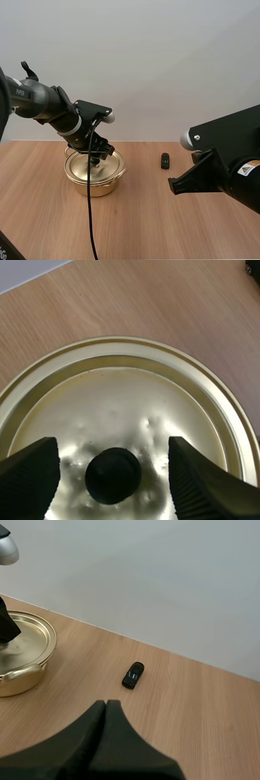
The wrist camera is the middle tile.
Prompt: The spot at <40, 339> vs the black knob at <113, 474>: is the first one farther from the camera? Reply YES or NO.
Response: YES

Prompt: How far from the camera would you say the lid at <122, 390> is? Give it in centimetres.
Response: roughly 16.2 cm

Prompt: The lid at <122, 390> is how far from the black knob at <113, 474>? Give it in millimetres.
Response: roughly 59 mm

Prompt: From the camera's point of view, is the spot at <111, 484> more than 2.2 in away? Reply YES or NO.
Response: YES

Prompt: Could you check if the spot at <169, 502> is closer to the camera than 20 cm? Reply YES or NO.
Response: YES

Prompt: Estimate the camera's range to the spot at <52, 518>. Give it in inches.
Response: roughly 5.5 in

